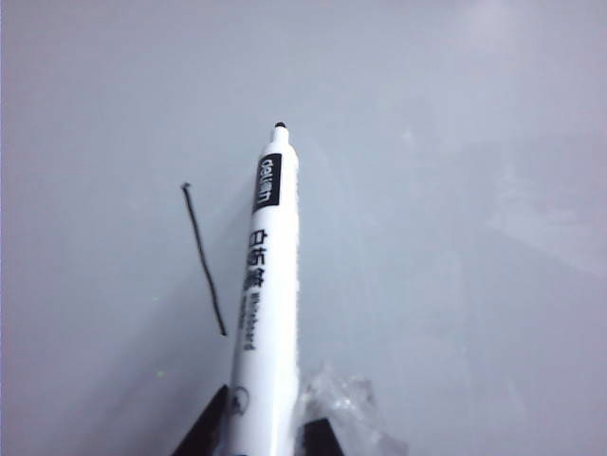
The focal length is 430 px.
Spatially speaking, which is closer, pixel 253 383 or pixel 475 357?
pixel 253 383

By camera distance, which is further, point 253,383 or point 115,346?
point 115,346

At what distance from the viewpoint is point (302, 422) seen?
0.277 feet

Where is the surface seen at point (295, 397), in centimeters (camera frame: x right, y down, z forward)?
(-0.3, 3.5, 9.0)

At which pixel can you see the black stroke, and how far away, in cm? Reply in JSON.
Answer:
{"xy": [202, 257], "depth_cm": 21.1}

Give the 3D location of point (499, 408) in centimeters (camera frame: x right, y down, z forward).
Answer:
(8.9, 8.5, 20.3)

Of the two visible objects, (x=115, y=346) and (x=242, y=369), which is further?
(x=115, y=346)

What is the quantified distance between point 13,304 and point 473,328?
0.753 feet

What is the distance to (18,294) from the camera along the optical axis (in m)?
0.222

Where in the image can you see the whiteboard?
(455, 142)

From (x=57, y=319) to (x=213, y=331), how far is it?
82mm

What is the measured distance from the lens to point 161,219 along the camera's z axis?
0.209 m

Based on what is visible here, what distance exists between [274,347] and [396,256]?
11.9 cm

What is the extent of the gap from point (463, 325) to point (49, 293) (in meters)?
0.204

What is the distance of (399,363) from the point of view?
205 mm

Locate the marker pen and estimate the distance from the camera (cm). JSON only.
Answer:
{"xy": [266, 295], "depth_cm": 10.3}

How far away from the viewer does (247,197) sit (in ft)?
0.686

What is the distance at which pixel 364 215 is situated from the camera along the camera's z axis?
0.662ft

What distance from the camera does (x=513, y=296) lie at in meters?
0.197

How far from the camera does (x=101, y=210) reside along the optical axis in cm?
21.3
